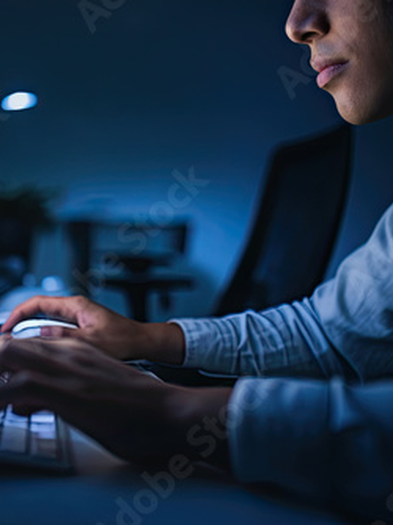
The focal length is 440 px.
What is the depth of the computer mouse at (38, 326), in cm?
68.0
